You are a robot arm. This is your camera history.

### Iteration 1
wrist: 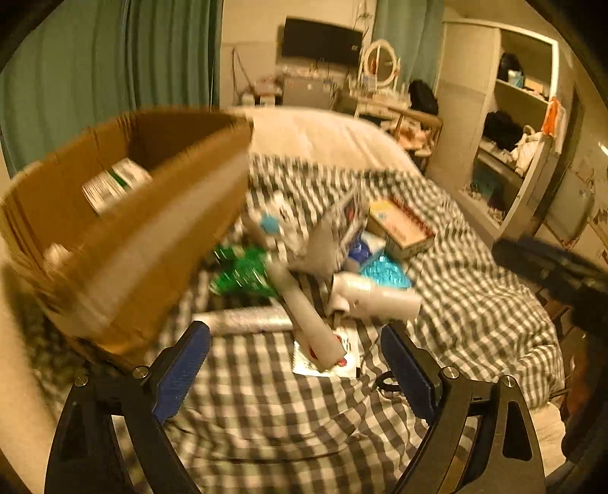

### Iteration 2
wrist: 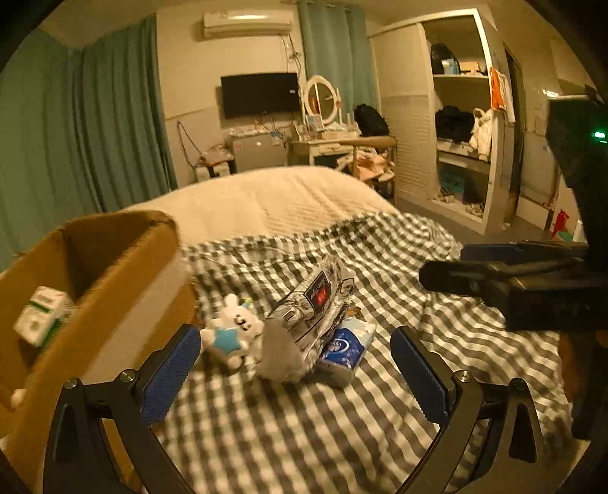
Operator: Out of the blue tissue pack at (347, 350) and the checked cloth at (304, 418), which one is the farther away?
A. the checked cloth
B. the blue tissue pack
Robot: B
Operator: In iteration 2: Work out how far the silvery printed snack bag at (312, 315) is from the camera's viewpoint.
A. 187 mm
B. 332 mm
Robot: A
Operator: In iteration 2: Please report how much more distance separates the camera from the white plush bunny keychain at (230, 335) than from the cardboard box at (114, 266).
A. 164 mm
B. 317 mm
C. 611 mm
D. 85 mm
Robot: D
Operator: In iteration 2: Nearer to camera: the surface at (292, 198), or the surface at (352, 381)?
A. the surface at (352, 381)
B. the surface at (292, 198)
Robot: A
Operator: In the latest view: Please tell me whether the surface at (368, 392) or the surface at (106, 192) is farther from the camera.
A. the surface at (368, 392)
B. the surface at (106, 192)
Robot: B
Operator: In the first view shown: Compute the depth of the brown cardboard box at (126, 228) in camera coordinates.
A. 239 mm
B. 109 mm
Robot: B
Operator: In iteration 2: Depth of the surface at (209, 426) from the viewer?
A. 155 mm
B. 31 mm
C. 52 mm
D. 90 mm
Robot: A
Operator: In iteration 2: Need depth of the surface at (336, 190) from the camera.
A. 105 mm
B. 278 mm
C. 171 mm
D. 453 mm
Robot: D
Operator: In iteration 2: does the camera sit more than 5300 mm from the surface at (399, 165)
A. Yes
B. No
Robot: B
